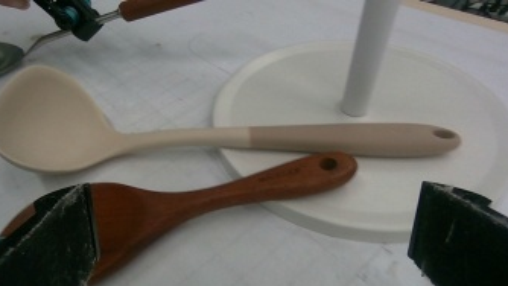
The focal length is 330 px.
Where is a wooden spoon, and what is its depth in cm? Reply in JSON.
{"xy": [137, 213], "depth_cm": 18.5}
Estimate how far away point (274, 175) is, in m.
0.188
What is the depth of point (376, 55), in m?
0.204
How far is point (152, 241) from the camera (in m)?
0.196
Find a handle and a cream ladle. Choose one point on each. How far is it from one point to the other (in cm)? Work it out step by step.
Handle: pixel (384, 140), depth ≈ 20.2 cm
Cream ladle: pixel (52, 134), depth ≈ 23.1 cm
Difference in the image plane ≈ 21.8 cm
Depth difference = 23.1 - 20.2 = 2.9 cm
Distance = √(difference in the image plane² + depth difference²) = √(21.8² + 2.9²) = 22.0 cm
